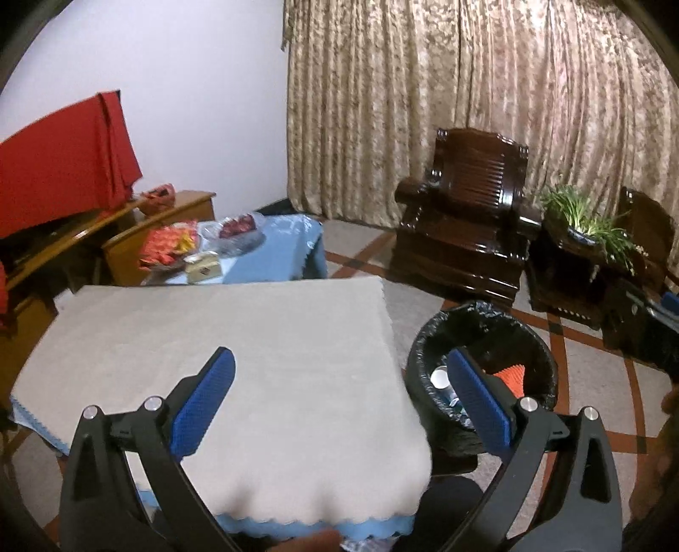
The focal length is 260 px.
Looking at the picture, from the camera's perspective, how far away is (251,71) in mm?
1726

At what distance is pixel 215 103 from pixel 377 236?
184.8cm

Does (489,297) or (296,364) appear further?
(489,297)

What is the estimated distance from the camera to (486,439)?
0.071 metres

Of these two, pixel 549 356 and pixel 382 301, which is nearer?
pixel 549 356

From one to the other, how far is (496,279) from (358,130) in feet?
5.655

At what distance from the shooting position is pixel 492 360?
0.552m

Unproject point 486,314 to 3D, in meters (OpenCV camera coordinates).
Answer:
(0.351, 0.087, 0.563)

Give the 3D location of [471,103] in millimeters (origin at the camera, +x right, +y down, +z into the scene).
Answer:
(978, -1320, 1452)

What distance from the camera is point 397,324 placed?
1.317 metres

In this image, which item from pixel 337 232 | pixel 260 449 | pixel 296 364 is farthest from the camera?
pixel 337 232

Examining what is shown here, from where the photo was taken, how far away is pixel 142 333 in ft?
1.811

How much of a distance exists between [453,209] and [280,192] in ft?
5.954

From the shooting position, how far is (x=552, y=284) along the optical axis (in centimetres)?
124.6

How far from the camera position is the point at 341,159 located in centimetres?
229.3

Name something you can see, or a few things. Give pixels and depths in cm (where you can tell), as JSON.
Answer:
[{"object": "beige cloth", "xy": [238, 361]}, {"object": "red cloth", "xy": [64, 170]}, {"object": "blue cloth", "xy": [272, 251], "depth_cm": 92.7}]

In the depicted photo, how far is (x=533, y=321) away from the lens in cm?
125.3

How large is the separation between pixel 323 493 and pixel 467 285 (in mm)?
1318
